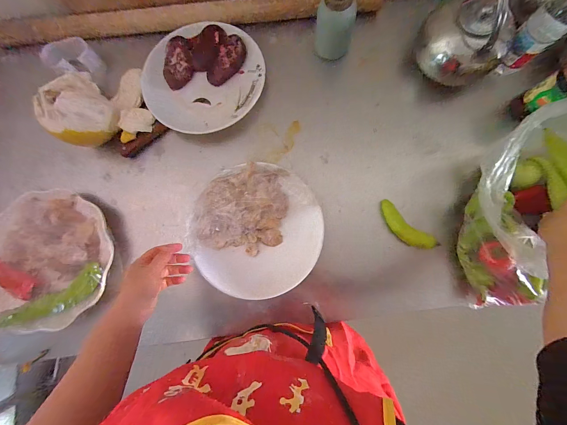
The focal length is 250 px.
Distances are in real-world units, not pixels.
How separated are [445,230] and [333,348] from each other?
320 mm

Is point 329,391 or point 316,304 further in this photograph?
point 316,304

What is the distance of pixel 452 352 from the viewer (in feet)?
1.472

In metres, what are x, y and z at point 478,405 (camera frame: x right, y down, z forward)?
(0.318, 0.315, 0.407)

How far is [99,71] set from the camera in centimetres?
55.7

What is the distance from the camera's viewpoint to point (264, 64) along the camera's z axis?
0.538 m

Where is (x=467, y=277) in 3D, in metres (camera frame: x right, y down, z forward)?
(0.344, 0.121, 0.465)

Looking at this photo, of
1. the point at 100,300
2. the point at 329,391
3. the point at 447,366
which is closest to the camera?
the point at 329,391

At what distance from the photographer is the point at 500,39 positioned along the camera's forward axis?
455 mm

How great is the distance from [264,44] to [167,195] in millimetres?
396

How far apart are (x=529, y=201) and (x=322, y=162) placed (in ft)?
1.231

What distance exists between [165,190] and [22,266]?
0.296 metres

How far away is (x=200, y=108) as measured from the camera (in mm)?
536

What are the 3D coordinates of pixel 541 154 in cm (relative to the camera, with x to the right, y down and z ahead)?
(44.8, -10.1, 43.3)

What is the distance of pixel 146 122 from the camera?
1.754 feet

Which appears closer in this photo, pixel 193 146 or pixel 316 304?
pixel 316 304

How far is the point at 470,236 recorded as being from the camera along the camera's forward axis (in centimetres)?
44.8

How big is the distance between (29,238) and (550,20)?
102.0 cm

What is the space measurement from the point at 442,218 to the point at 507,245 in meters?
0.123

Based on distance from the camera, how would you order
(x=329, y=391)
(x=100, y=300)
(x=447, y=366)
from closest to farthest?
(x=329, y=391), (x=447, y=366), (x=100, y=300)

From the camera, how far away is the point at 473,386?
42.0cm

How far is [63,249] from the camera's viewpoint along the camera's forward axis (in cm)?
49.2
